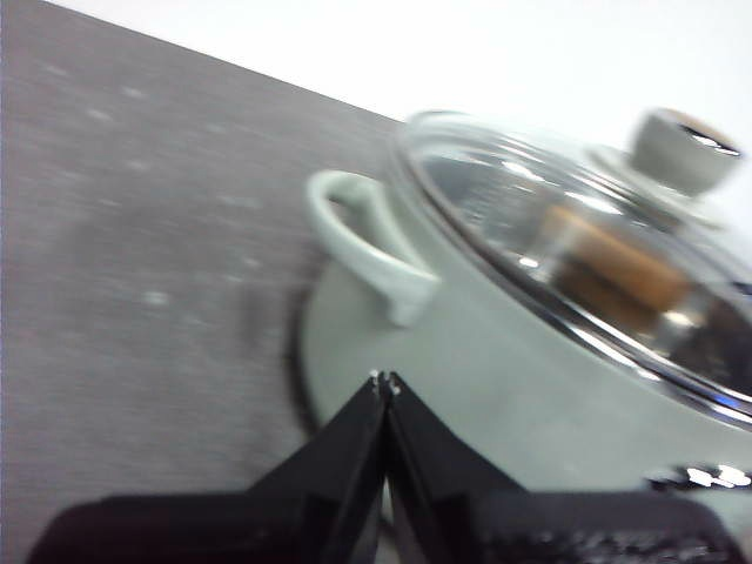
### How far is it from the fingertips to the steamer at (x=469, y=363)? Use cm.
Approx. 6.6 centimeters.

